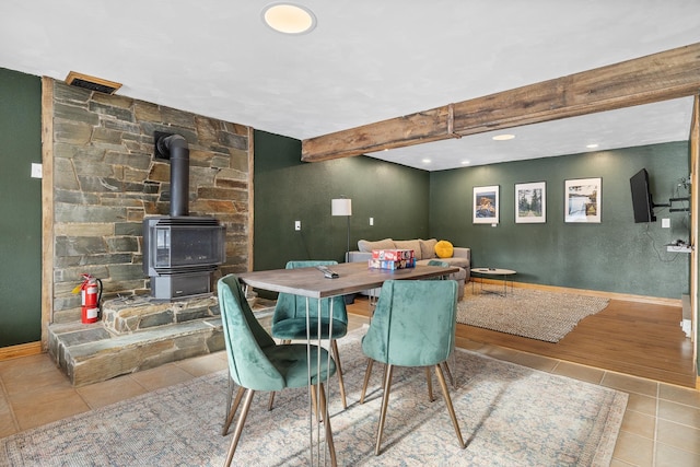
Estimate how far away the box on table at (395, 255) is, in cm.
252.5
